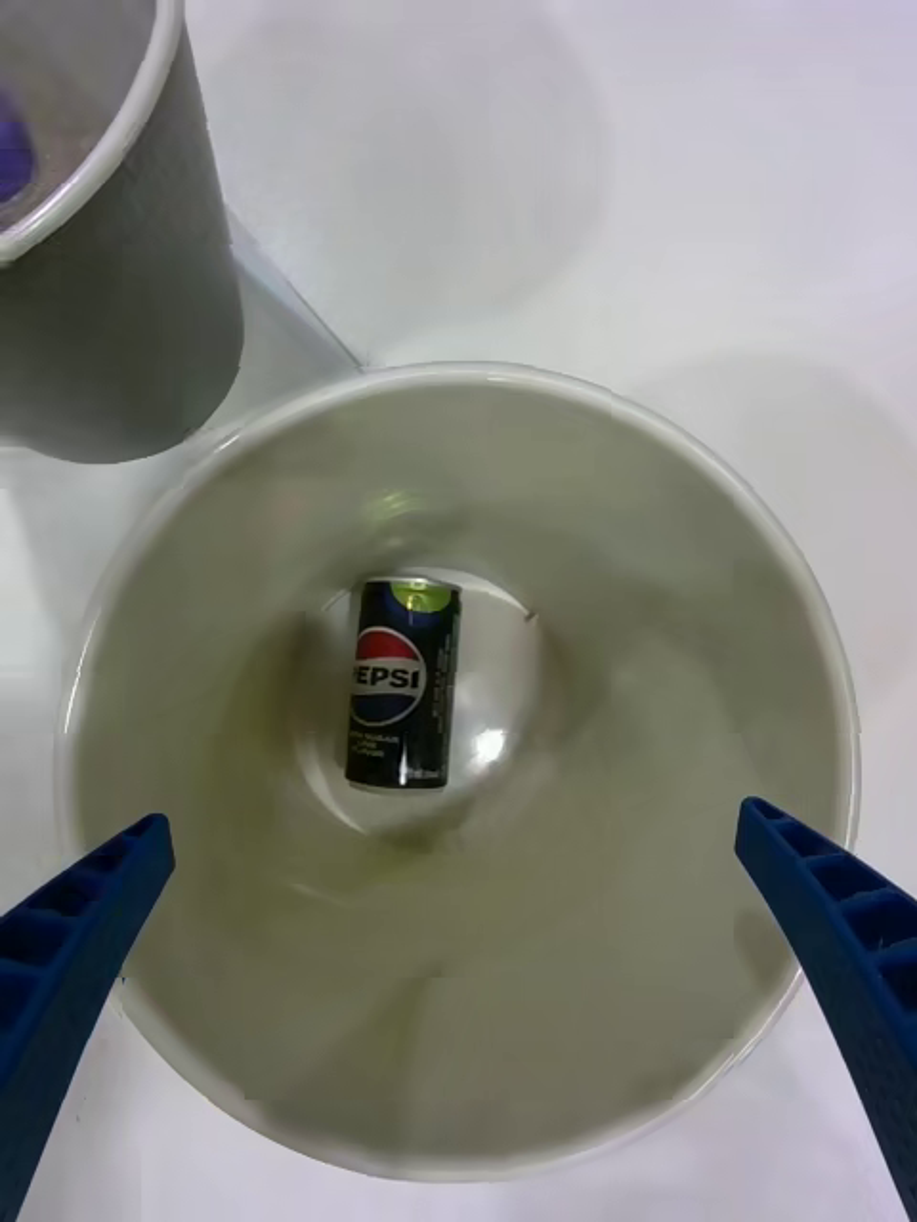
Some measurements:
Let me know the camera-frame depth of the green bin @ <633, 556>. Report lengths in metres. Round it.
0.27 metres
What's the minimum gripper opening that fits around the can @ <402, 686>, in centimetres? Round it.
5 centimetres
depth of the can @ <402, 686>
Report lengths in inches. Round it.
14 inches
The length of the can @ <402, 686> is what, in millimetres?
100 millimetres
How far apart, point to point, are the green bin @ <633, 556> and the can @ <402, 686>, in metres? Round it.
0.14 metres
